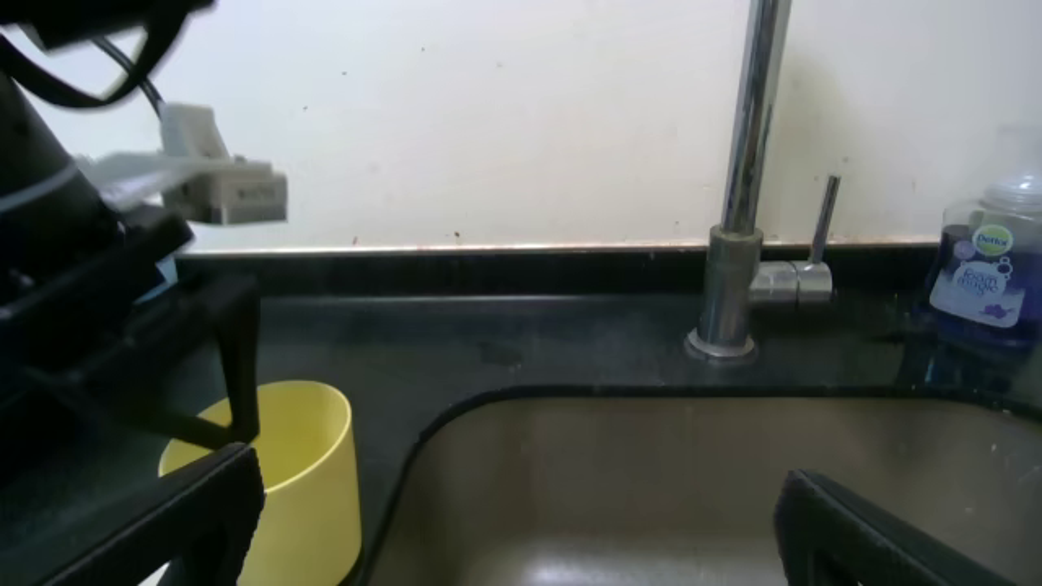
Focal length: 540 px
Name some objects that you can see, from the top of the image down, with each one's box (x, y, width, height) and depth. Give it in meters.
metal faucet: [687, 0, 153, 360], 0.394 m
soap bottle: [926, 129, 116, 221], 0.426 m
yellow cup: [160, 381, 201, 205], 0.225 m
sink basin: [366, 397, 676, 189], 0.429 m

